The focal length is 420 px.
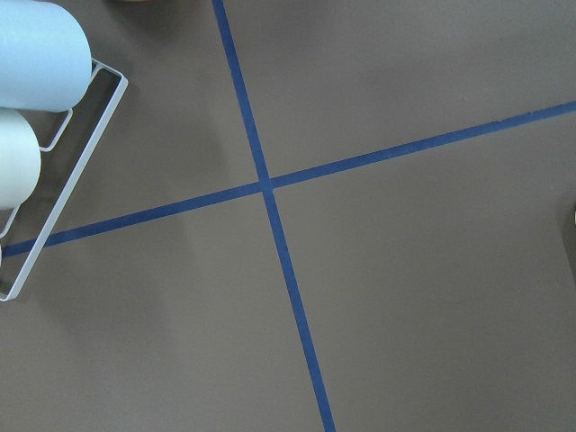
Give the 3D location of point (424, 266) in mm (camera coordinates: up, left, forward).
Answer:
(-46, -129, 399)

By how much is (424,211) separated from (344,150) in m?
0.096

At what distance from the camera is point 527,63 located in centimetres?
41.0

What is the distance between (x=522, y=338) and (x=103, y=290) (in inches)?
15.69

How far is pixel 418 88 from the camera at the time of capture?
405mm

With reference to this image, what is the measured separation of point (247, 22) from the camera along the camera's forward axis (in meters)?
0.399

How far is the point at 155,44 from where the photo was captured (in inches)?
15.53

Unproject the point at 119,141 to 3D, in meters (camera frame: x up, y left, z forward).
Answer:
(0.071, 0.157, 0.390)

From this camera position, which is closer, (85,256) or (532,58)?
(85,256)

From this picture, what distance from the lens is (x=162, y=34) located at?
1.296ft

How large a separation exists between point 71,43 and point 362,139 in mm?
251

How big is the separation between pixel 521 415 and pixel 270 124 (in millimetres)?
367

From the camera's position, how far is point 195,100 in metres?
0.395

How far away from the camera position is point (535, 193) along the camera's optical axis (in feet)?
1.333

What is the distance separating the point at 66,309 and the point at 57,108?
0.184 meters

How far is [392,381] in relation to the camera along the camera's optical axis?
394 millimetres

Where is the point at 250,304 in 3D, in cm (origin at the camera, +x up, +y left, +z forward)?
(-8.0, 3.5, 39.1)

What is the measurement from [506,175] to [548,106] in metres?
0.081

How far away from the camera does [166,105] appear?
0.393 meters
